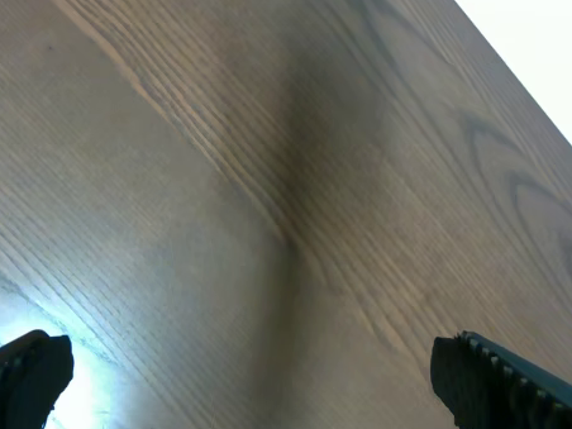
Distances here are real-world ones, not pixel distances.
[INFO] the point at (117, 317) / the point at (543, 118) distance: 0.54 m.
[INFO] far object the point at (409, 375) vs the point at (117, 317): The point at (409, 375).
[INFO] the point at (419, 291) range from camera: 0.45 m.
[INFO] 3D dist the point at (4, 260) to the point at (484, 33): 0.57 m.
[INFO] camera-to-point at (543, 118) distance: 0.53 m.
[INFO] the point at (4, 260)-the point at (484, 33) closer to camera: The point at (4, 260).
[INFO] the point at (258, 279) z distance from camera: 0.39 m.
